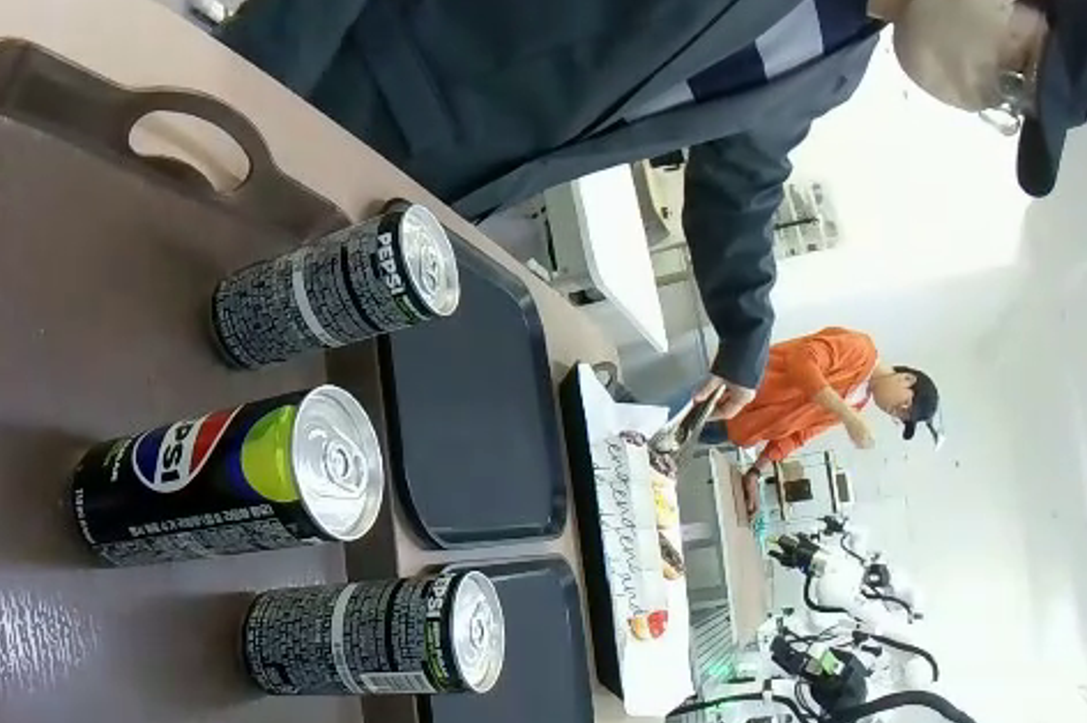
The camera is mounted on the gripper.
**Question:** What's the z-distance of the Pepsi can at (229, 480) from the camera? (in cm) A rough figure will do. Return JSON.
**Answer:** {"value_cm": 26}

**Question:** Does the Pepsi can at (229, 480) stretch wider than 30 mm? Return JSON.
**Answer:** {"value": true}

